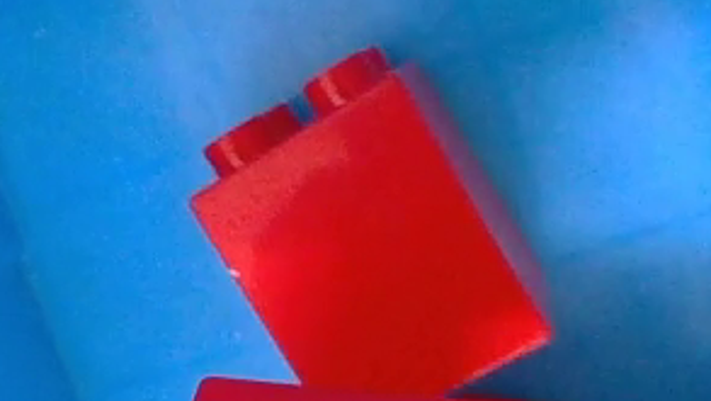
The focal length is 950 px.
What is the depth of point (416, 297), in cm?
12.0
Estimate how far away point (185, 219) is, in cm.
15.4
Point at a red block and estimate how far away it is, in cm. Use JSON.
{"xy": [357, 222], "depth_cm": 11.9}
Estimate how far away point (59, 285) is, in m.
0.160
